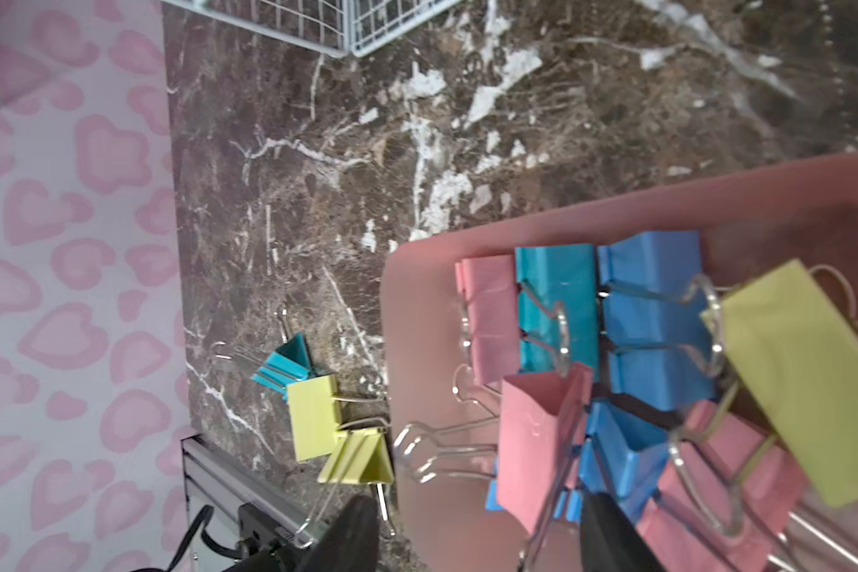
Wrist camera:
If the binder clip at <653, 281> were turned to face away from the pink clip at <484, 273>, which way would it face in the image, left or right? Right.
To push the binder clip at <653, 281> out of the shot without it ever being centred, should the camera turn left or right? Left.
